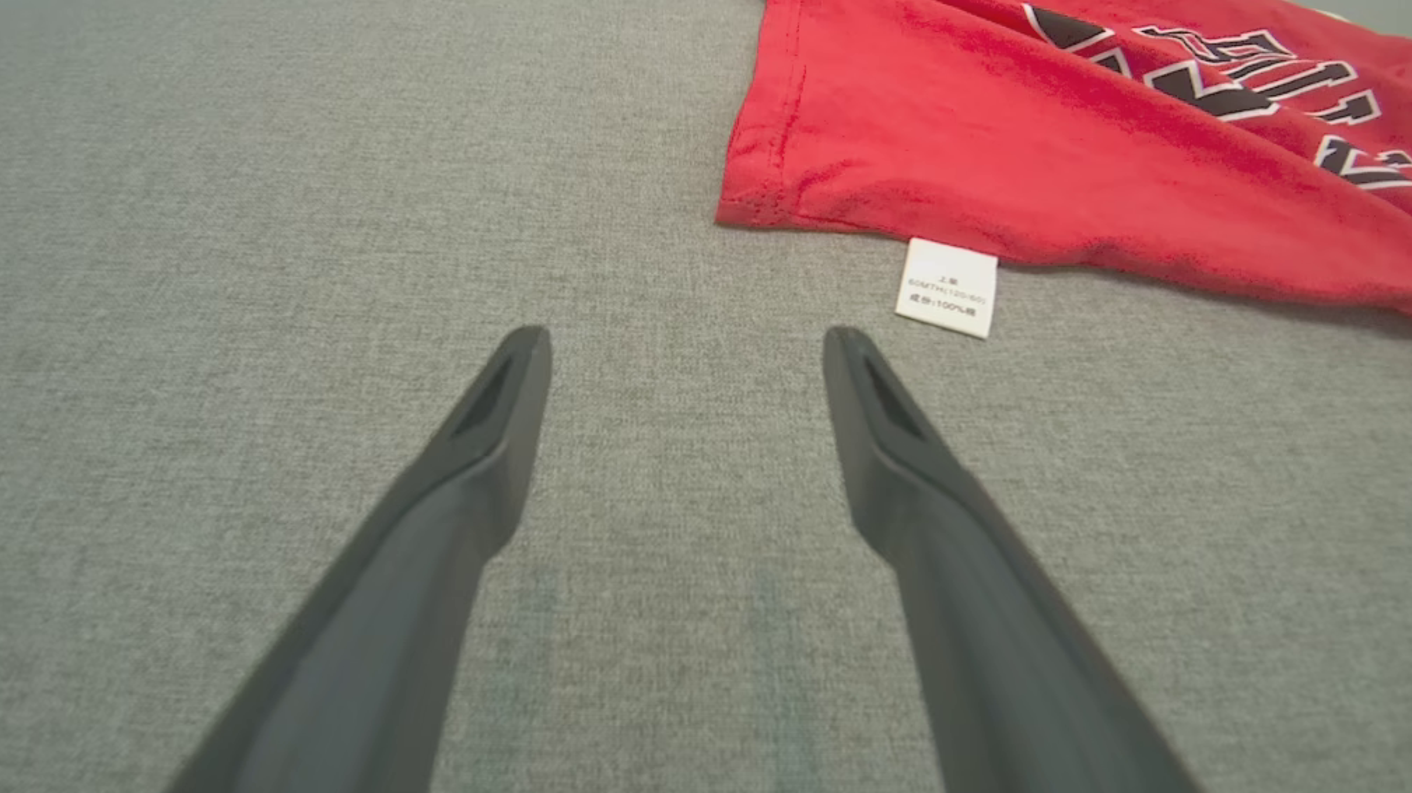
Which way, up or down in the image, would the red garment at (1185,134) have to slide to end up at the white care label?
Down.

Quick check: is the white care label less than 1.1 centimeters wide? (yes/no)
No.

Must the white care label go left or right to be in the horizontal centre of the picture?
Left.

